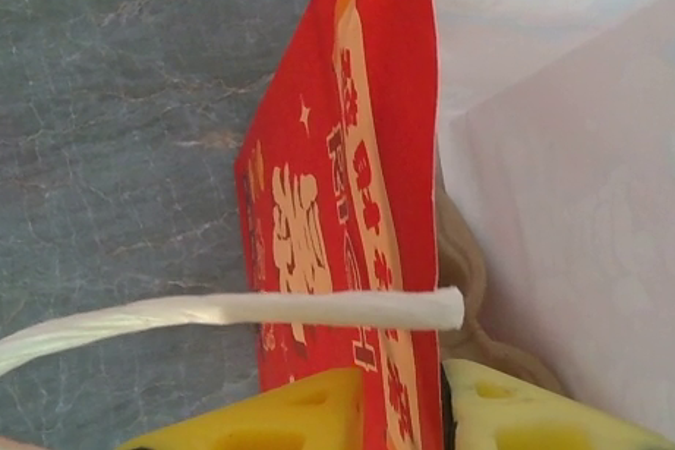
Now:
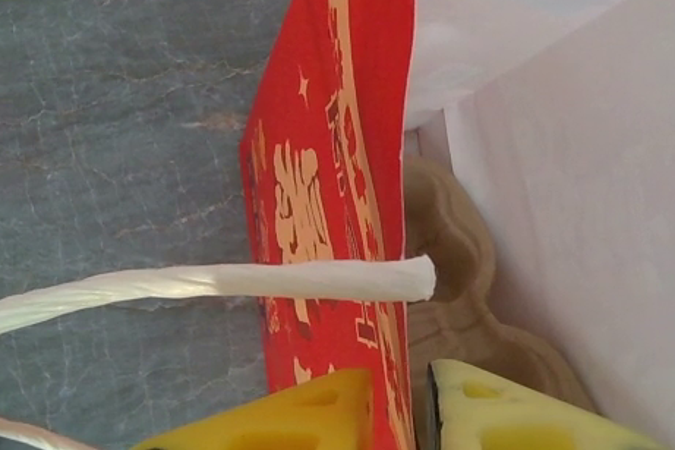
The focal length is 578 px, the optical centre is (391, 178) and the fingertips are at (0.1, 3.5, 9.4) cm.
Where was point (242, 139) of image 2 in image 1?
[238, 158]
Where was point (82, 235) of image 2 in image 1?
[79, 253]
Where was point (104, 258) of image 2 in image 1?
[101, 275]
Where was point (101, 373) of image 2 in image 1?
[97, 389]
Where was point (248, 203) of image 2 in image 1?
[243, 220]
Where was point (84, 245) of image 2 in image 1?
[81, 263]
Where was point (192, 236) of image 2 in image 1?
[187, 253]
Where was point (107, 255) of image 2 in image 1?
[104, 273]
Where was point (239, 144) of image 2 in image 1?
[234, 162]
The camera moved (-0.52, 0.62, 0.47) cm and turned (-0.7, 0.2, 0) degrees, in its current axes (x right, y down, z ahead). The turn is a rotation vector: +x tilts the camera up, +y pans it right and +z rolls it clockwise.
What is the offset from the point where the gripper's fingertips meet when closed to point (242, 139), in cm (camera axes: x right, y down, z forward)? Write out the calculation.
In image 1: (238, 158)
Lens distortion: small
Without the rotation = (238, 158) rotated by (0.7, -0.2, 0) degrees = (236, 151)
Parallax in y = 151 − 139 = 12 px
Pixels from centre = 151 − 178 = -27 px
Depth = (focal length × move down − pixels from centre × move ahead) ÷ parallax = (578 × 0.62 − (-27) × 0.47) ÷ 12 = (358.36 − (-12.69)) ÷ 12 = 371.05 ÷ 12 = 30.9 cm
Right of the camera = (x − centre x) × depth ÷ focal length = (242 − 391) × 30.9 ÷ 578 = -8.0 cm
Down from the camera = (y − centre y) × depth ÷ focal length = (139 − 178) × 30.9 ÷ 578 = -2.1 cm
From the fingertips = (right, down, depth) − fingertips = (-8.0, -2.1, 30.9) − (0.1, 3.5, 9.4) = (-8.1, -5.6, 21.5) cm
If I closed now, would that point be between the fingertips? no
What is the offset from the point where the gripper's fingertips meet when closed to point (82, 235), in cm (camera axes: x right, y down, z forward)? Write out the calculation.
In image 1: (79, 253)
Lens distortion: small, but the shift is too small to rely on once the turn is undone
Estimated depth ≈ 29.9 cm
Right of the camera = (x − centre x) × depth ÷ focal length = (82 − 391) × 29.9 ÷ 578 = -16.0 cm
Down from the camera = (y − centre y) × depth ÷ focal length = (235 − 178) × 29.9 ÷ 578 = 2.9 cm
From the fingertips = (right, down, depth) − fingertips = (-16.0, 2.9, 29.9) − (0.1, 3.5, 9.4) = (-16.1, -0.6, 20.5) cm
If I closed now, would that point be between the fingertips? no
